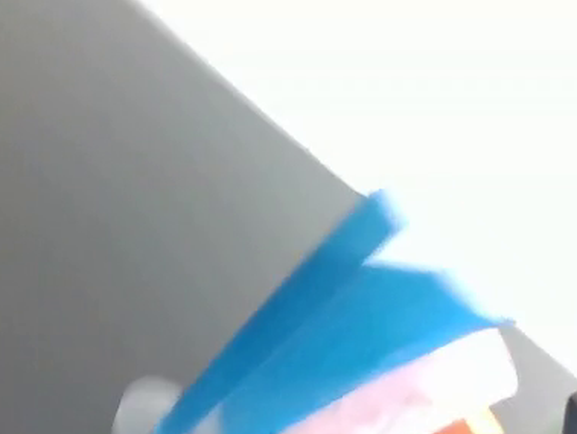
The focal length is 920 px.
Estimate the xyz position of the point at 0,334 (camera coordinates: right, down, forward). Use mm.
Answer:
(-102, 42, 330)

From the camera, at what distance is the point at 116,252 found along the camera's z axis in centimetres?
42.0

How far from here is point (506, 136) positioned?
68.6 cm

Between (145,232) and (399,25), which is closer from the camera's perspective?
(145,232)

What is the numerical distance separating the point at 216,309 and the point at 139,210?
0.063 metres

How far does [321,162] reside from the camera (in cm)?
69.4

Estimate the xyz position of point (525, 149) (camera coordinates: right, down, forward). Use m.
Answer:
(0.177, -0.050, 0.692)

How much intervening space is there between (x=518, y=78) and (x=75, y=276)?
0.392 meters

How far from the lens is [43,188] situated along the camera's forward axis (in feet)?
1.342

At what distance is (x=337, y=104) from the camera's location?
670 millimetres

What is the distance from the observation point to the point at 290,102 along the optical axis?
2.184 ft

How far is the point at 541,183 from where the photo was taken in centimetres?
70.7

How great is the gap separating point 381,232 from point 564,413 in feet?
1.698

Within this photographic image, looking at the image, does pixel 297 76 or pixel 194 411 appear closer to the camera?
pixel 194 411

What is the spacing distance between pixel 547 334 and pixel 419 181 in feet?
0.639

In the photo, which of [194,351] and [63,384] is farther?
[194,351]

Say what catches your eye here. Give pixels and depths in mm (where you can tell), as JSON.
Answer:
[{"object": "blue-and-white cone cup", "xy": [312, 335], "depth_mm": 286}, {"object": "pink cup", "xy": [395, 413]}]

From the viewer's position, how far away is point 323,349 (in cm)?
28.6
